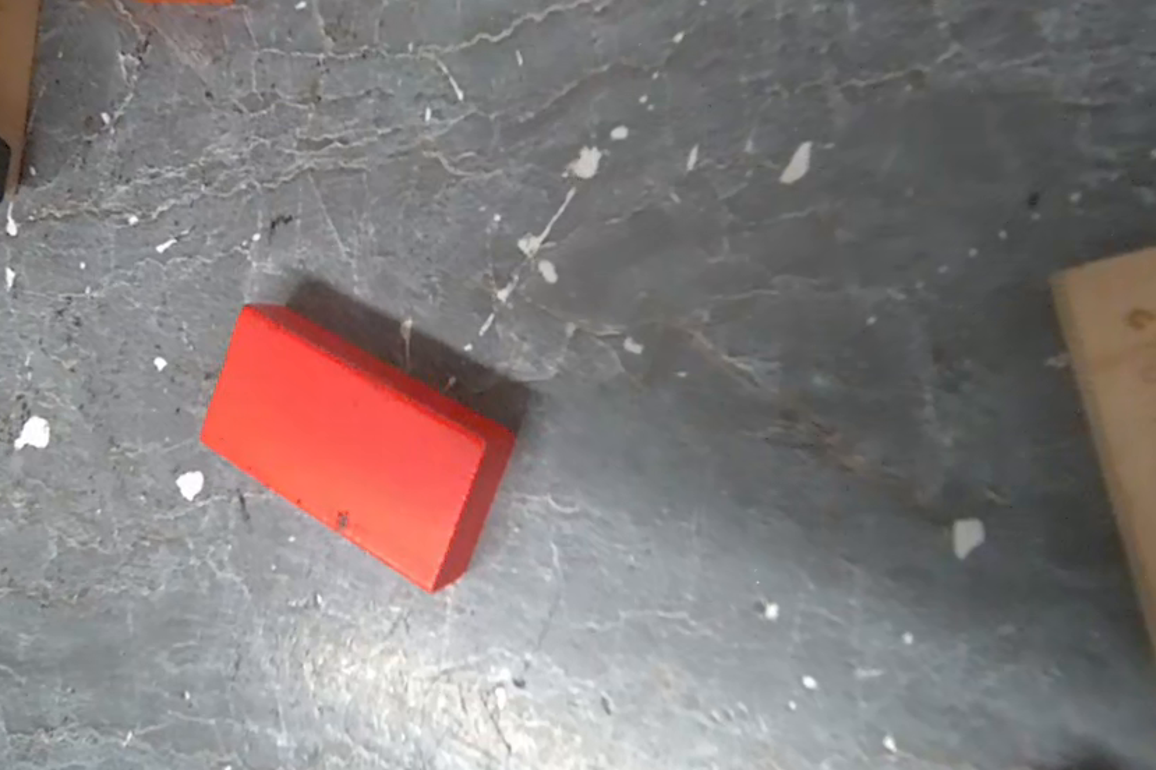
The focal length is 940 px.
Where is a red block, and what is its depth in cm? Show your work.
Position in the image: (370, 448)
Edges: (221, 375), (485, 519)
Apparent size = sqrt((485 - 221)^2 + (519 - 375)^2) = 301 px
Actual size ≈ 6.2 cm
Distance = focal length * actual size / apparent size = 940 * 6.2 / 301 = 19.4 cm
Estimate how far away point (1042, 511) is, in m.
0.144
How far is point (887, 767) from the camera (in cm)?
15.3
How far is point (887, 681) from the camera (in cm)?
15.3
